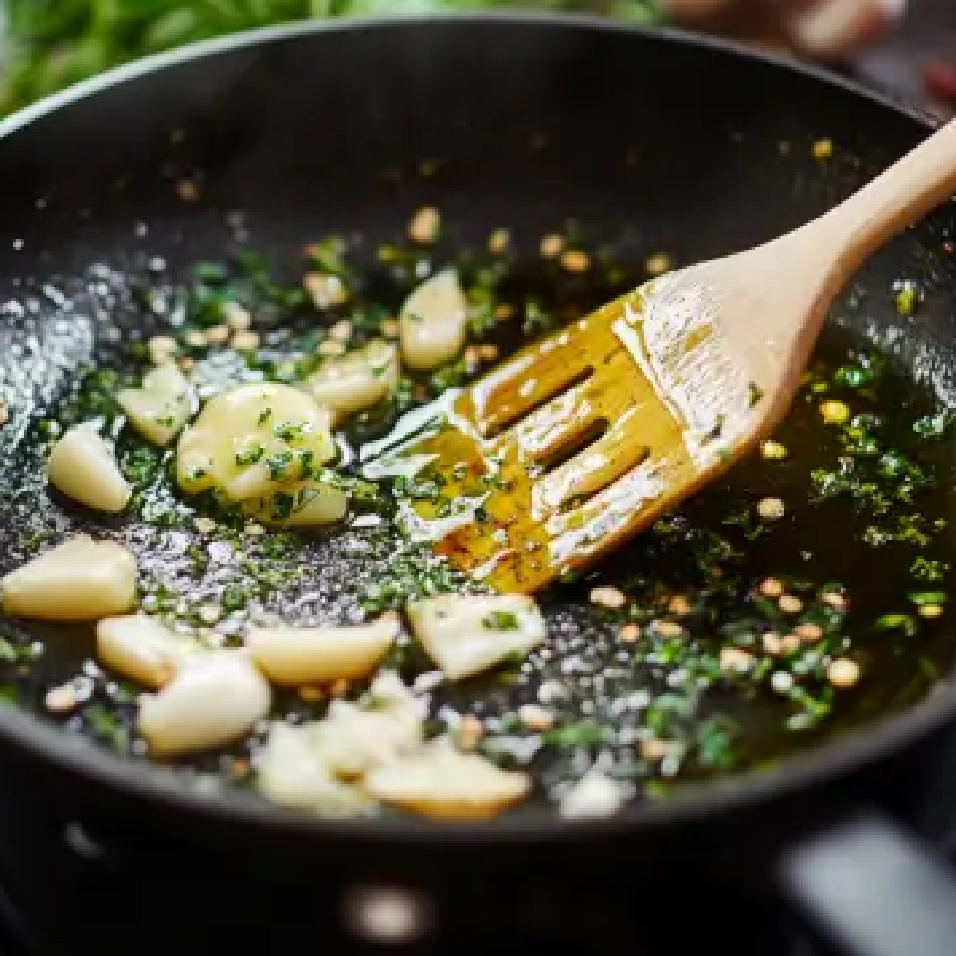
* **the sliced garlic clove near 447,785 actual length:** 3 cm
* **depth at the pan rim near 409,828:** 50 cm
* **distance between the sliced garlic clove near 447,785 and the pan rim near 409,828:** 5 cm
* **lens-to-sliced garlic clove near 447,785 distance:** 55 cm
